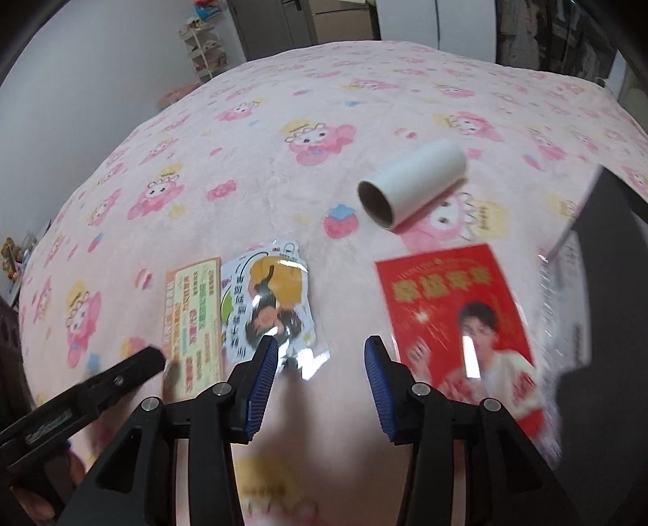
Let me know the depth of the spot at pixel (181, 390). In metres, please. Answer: ~0.134 metres
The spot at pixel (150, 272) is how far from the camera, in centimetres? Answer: ~18.7 centimetres
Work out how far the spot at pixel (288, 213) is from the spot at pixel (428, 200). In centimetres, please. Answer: ~11.2 centimetres
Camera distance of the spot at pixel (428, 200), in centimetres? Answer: ~17.4 centimetres
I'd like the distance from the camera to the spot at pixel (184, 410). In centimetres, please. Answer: ~6.5 centimetres
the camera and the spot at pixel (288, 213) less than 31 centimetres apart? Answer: yep
